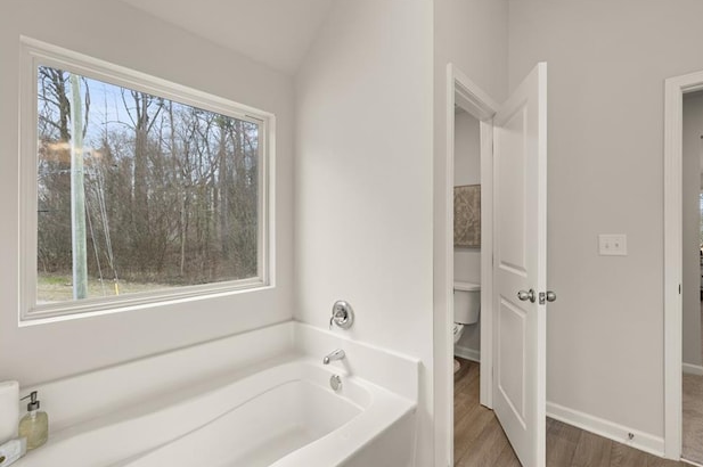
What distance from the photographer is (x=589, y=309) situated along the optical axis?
193 centimetres

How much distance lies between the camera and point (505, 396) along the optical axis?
188 centimetres

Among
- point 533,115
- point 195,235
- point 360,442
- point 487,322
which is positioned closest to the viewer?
point 360,442

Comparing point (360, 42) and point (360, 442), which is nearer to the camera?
point (360, 442)

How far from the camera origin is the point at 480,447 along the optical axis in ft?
5.82

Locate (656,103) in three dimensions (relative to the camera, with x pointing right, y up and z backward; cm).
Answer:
(166, 71, -172)

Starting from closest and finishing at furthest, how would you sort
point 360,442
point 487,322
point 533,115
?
point 360,442 → point 533,115 → point 487,322

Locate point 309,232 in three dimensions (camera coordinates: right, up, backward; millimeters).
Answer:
(-259, 3, -1977)

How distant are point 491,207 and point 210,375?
195 centimetres

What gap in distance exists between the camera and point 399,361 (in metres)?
1.50

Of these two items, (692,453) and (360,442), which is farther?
(692,453)

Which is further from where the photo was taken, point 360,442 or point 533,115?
point 533,115

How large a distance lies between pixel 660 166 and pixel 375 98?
158 centimetres

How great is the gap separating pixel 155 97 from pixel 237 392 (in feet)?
4.99

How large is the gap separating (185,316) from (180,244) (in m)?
0.37

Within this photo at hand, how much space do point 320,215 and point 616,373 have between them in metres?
1.96

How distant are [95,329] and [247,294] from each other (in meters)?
0.69

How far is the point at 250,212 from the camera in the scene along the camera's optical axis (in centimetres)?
198

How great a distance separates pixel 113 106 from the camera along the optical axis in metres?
1.48

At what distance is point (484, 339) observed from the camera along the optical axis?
2.15 metres

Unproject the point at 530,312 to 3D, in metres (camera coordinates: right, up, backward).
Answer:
(0.86, -0.38, -1.52)

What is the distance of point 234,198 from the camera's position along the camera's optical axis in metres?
1.91

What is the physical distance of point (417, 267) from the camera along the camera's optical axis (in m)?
1.47
